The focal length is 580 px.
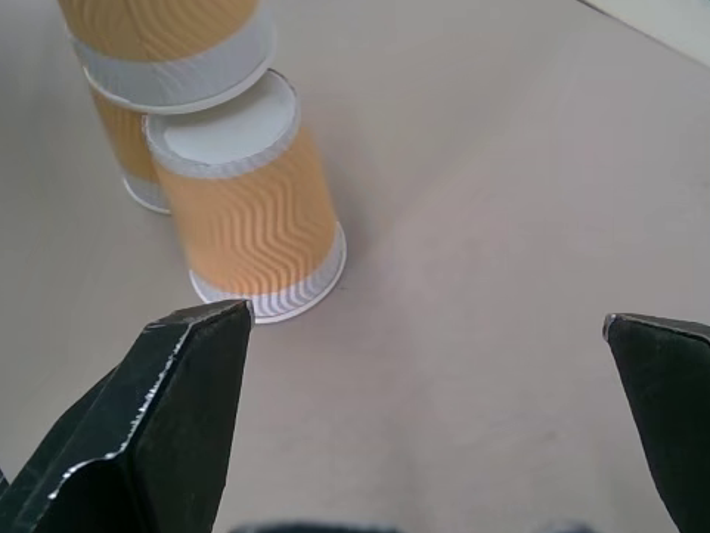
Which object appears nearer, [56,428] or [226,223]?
[56,428]

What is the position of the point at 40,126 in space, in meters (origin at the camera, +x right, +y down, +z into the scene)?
(-0.169, -0.075, 0.326)

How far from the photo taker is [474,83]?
0.331 meters

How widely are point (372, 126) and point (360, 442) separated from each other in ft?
0.560

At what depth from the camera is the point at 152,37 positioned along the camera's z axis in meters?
0.177

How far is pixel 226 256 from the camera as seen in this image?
0.217 m

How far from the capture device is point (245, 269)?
0.728ft

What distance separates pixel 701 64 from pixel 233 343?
35.0 centimetres

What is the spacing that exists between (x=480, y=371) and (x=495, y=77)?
18.4 cm

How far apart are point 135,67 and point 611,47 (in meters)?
0.280

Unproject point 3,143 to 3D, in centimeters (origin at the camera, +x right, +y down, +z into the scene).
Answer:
(-18.4, -6.4, 31.9)

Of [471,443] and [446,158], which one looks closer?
[471,443]

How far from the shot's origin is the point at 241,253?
0.216m

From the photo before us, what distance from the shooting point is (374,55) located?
1.142ft

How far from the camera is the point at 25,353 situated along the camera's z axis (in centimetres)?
24.8

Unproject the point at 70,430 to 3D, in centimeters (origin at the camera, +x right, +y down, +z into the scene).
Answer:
(-3.0, 1.7, 6.1)

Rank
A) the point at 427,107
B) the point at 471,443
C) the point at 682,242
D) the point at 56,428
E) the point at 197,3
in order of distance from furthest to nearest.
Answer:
1. the point at 427,107
2. the point at 682,242
3. the point at 471,443
4. the point at 197,3
5. the point at 56,428

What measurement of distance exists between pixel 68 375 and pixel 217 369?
18.8 cm

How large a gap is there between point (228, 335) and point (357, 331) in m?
0.159

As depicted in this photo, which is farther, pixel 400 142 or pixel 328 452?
pixel 400 142

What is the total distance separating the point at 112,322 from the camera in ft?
0.833

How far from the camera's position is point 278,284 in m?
0.231

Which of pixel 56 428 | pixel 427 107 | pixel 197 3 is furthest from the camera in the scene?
pixel 427 107
